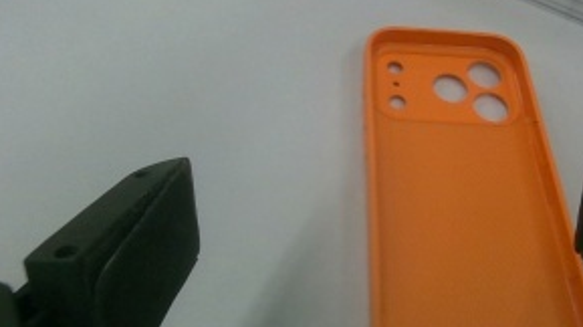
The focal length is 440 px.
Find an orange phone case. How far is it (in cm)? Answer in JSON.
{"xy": [487, 325], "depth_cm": 14.8}
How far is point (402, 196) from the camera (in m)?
0.17
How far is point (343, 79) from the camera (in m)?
0.20
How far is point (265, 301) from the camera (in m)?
0.15
